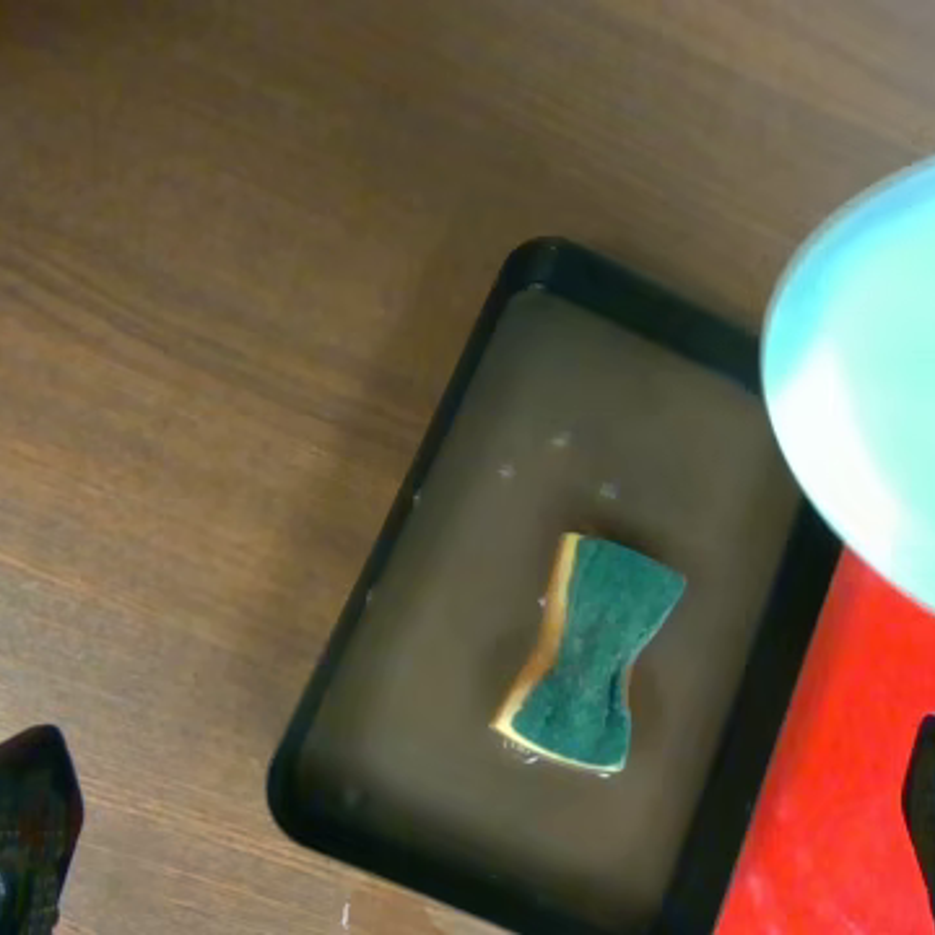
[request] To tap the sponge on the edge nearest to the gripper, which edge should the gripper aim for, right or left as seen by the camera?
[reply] Left.
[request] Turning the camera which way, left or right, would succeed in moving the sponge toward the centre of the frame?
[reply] Right.
